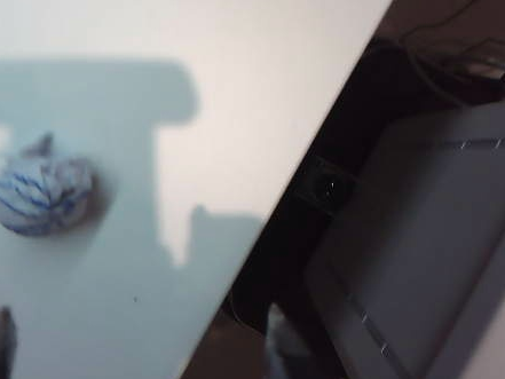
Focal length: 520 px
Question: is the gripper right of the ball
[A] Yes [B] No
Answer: [A] Yes

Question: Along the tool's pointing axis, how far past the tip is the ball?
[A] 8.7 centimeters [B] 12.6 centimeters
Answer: [A] 8.7 centimeters

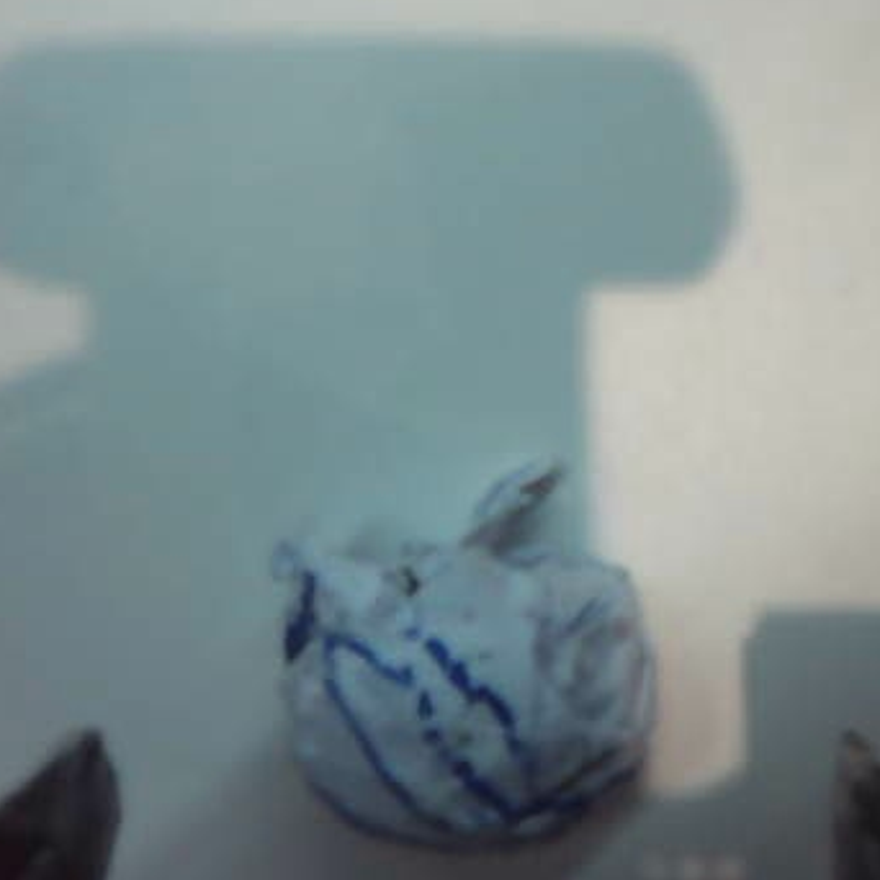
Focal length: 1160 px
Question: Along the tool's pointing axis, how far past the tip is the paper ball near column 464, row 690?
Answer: 0.9 centimeters.

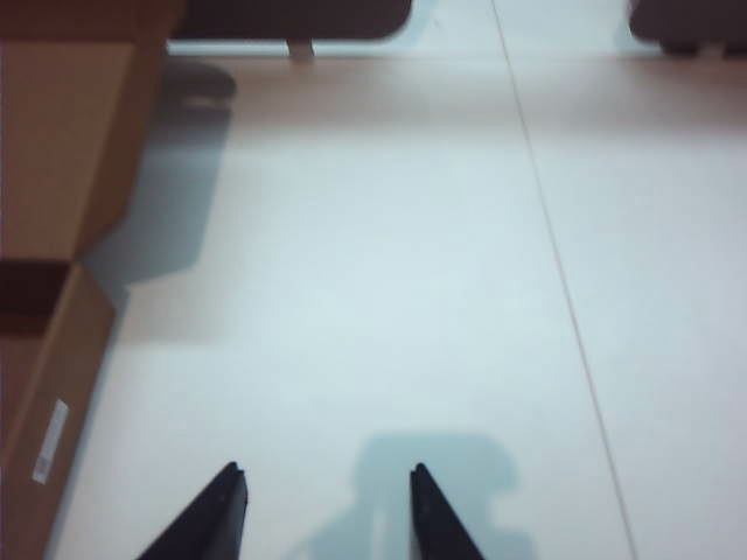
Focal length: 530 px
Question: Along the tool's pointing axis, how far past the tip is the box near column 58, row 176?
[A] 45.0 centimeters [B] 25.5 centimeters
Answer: [B] 25.5 centimeters

